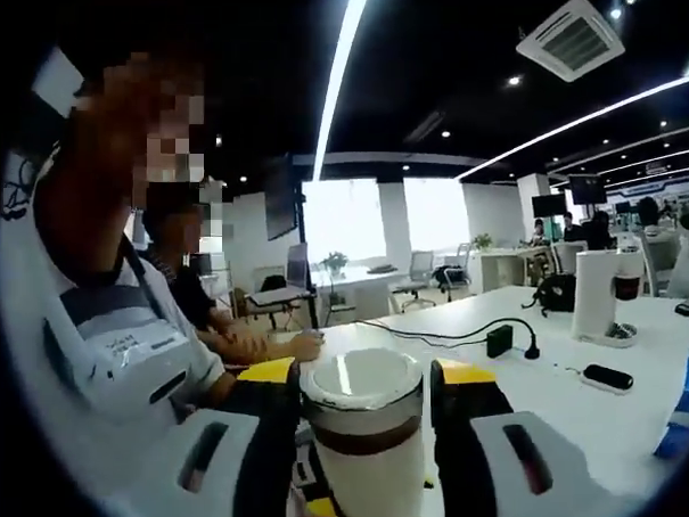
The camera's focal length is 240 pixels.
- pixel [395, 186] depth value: 17 ft
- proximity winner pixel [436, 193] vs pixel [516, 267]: pixel [516, 267]
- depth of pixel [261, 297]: 4 ft
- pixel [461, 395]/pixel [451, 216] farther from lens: pixel [451, 216]
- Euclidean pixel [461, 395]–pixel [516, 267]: 13 ft
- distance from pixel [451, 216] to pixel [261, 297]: 17 ft
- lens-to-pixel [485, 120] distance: 9 ft
